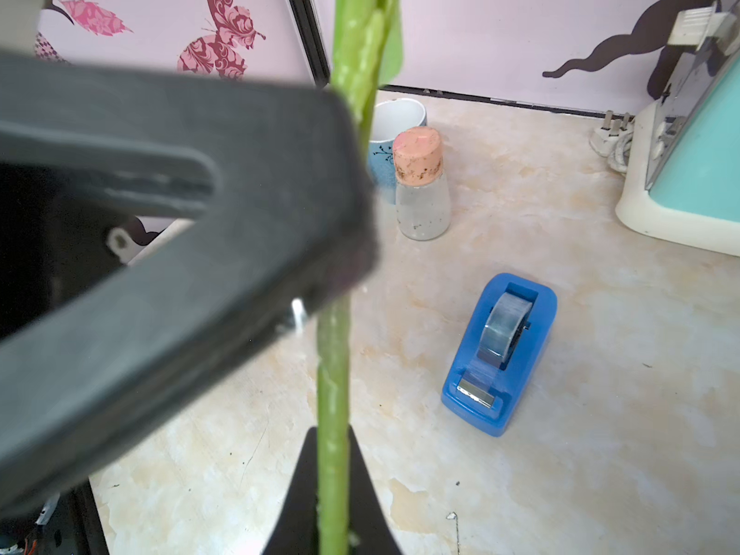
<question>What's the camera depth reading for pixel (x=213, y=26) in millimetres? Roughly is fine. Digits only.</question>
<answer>517</answer>
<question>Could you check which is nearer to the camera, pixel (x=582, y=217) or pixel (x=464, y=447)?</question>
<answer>pixel (x=464, y=447)</answer>
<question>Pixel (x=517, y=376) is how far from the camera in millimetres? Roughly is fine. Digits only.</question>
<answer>262</answer>
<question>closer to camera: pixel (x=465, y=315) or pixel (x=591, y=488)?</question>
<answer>pixel (x=591, y=488)</answer>
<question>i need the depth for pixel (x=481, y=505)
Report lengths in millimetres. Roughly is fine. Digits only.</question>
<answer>250</answer>
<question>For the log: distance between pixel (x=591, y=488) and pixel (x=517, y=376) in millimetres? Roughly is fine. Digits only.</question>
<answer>80</answer>
